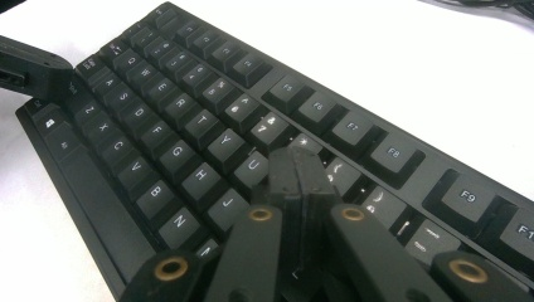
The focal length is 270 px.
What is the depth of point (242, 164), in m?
0.120
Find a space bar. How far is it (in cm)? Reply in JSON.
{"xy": [130, 249], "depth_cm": 11.0}
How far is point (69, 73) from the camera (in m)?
0.163
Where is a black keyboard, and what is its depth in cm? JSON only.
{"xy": [185, 103], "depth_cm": 14.2}
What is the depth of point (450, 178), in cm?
10.0
